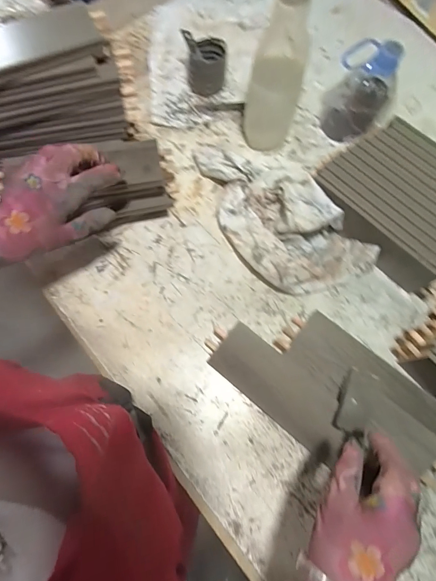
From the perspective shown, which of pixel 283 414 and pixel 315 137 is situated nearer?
pixel 283 414

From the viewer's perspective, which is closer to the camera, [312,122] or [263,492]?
[263,492]

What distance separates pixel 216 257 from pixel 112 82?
24.9 cm

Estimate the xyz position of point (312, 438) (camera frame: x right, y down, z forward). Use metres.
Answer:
(0.112, 0.178, 0.384)

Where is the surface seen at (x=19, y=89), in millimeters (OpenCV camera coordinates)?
(-218, -220, 346)

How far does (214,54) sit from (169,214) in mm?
289

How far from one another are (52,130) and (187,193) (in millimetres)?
203

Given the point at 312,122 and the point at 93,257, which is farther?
the point at 312,122

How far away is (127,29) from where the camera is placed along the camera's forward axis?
0.64 m

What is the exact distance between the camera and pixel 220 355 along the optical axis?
41.3cm

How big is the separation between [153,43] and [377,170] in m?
0.49

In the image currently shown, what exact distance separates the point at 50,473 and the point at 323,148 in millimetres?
561

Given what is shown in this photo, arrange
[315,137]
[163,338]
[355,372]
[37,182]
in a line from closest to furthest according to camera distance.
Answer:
[37,182], [355,372], [163,338], [315,137]

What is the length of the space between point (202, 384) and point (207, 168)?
32.3 centimetres

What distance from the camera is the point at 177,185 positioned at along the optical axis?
51.5 cm

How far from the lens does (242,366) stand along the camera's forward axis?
41.0 centimetres

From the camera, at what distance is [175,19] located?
0.60m

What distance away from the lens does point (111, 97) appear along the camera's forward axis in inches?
15.03

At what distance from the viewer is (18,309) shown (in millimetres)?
1407

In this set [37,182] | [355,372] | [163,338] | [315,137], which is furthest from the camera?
[315,137]

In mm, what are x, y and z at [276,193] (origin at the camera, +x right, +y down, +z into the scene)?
(81, -137, 460)

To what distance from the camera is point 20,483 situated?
0.18m

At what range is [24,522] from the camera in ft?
0.55
